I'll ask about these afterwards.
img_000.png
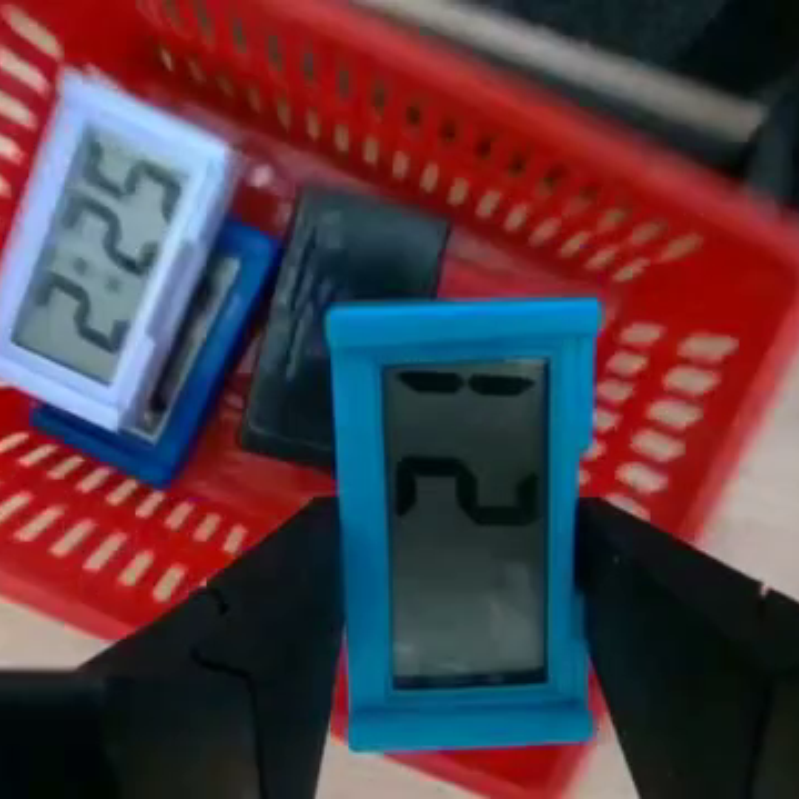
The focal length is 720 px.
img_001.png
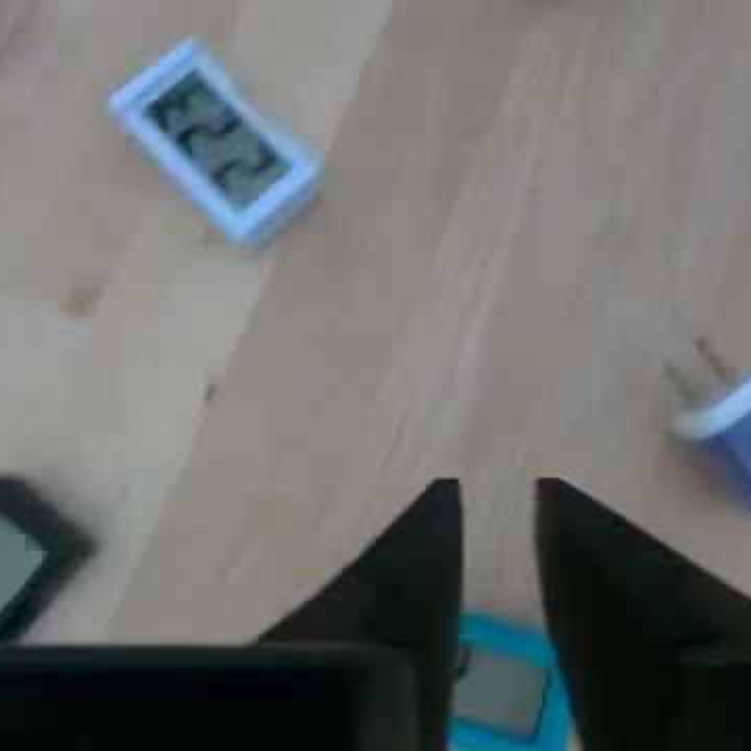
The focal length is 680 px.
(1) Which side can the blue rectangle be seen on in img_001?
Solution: right
